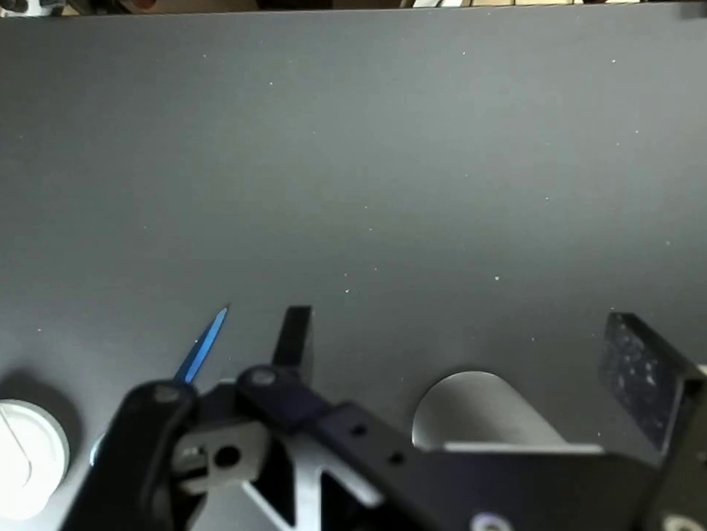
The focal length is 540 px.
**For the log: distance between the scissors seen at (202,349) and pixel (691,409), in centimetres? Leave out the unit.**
37.3

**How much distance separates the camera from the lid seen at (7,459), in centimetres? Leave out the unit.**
41.1

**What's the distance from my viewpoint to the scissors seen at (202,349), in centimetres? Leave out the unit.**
42.4

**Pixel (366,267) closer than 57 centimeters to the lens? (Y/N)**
Y

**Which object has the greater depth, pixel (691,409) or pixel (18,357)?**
pixel (18,357)

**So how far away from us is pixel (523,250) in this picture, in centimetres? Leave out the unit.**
43.4

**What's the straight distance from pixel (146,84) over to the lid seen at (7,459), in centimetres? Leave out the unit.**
30.1

